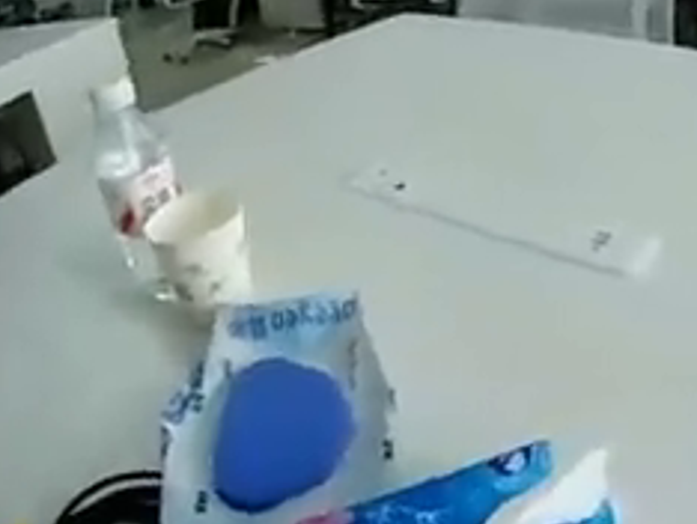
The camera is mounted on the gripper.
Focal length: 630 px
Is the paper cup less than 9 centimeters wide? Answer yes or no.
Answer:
yes
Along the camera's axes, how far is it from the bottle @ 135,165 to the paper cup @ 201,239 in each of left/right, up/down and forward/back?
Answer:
right by 6.1 centimeters, down by 5.7 centimeters, back by 2.4 centimeters
